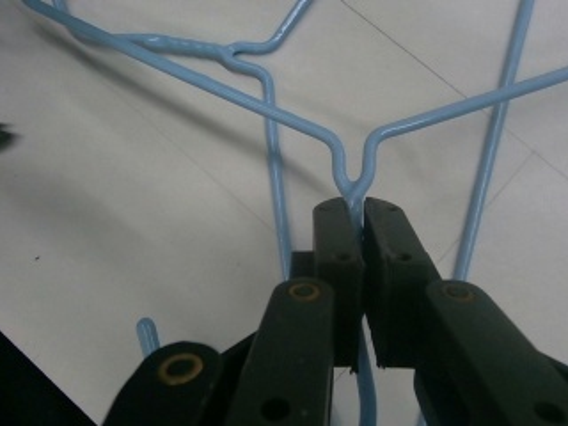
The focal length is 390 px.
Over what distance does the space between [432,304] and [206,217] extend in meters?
0.116

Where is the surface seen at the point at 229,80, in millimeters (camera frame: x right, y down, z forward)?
(-23, -56, 166)

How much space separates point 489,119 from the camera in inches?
5.85

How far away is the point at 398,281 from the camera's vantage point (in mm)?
72

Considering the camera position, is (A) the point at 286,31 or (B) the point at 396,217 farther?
(A) the point at 286,31

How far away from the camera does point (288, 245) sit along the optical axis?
0.517 ft

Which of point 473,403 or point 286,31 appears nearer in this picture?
point 473,403

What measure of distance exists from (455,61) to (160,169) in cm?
13.1

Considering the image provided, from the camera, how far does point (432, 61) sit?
153mm

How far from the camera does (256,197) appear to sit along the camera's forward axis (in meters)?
0.162

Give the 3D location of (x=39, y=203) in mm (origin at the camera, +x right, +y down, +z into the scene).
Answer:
(-105, -4, 177)

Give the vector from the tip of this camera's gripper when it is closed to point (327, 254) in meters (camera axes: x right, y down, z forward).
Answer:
(-0.010, 0.002, -0.033)

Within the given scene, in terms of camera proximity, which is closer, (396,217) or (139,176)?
(396,217)

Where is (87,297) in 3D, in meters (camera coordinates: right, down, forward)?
(-0.083, 0.036, 0.171)

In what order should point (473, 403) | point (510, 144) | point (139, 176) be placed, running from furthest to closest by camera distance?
point (139, 176), point (510, 144), point (473, 403)

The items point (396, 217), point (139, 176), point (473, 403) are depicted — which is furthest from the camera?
point (139, 176)

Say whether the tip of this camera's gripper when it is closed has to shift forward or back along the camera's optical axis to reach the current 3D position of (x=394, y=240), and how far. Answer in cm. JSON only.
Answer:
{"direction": "back", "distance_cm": 3.0}

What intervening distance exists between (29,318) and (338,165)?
147 millimetres

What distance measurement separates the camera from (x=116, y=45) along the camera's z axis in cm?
17.3

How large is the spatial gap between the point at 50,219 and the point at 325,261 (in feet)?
0.483

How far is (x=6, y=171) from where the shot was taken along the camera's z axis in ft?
0.589

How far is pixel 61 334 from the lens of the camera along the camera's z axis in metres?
0.172

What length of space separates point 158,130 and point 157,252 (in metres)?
0.052

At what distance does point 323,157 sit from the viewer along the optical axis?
158 millimetres

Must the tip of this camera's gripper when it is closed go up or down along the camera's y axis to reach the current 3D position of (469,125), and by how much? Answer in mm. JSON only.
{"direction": "up", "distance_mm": 42}

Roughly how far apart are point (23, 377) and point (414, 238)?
0.179 metres

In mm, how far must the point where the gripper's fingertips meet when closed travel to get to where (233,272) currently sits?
67
